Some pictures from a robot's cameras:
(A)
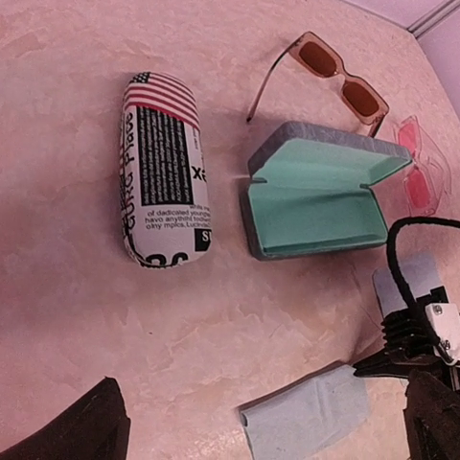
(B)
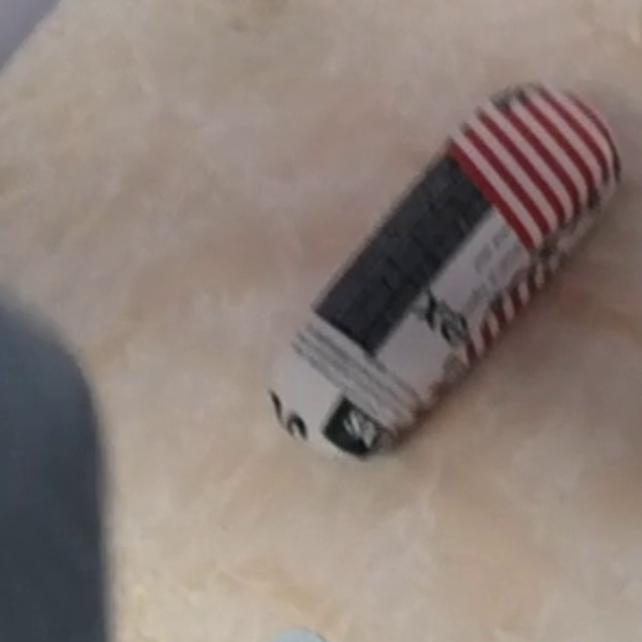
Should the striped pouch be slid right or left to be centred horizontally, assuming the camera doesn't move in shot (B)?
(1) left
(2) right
1
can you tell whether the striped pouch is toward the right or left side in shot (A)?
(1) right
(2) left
2
